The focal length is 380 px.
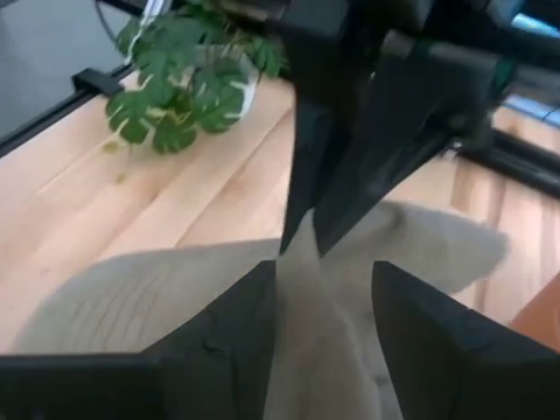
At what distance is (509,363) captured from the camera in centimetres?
5.4

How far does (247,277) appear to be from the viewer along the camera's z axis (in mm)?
91

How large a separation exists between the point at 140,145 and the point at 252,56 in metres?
0.153

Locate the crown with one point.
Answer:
(323, 338)

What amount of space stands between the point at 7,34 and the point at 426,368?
226.0cm

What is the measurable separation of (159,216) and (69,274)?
89mm

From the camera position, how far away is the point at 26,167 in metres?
0.370

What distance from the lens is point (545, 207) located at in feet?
1.535

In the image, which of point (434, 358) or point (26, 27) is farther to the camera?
point (26, 27)

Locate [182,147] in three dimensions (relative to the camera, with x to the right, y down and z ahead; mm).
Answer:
(-104, -67, 410)

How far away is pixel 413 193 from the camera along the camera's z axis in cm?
44.2

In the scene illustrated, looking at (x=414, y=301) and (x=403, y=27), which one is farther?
(x=403, y=27)

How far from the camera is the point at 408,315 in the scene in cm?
7.9

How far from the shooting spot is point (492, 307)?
1.177 ft

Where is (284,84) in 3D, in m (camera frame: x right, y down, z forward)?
(0.006, -0.178, 0.539)

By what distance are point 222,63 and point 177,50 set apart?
4.4 cm

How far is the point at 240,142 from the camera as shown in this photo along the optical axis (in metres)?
0.444

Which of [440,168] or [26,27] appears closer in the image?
[440,168]
